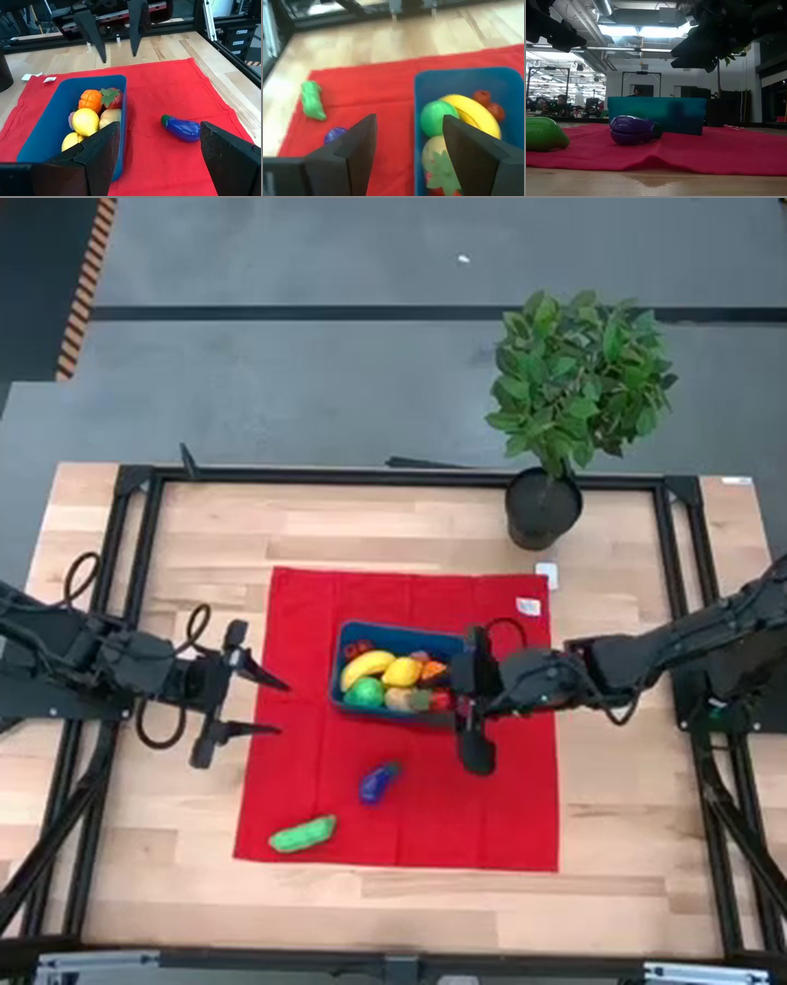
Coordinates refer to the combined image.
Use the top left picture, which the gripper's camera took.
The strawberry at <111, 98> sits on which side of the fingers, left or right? Left.
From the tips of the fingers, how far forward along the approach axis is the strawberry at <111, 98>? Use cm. 18.2 cm.
